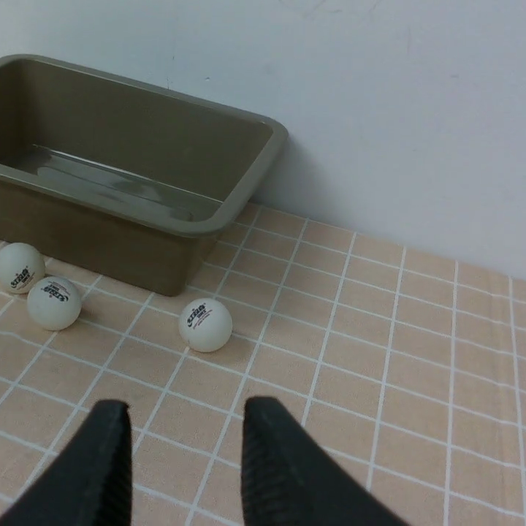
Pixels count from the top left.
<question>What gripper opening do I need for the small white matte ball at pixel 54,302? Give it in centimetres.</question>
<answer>3.9</answer>
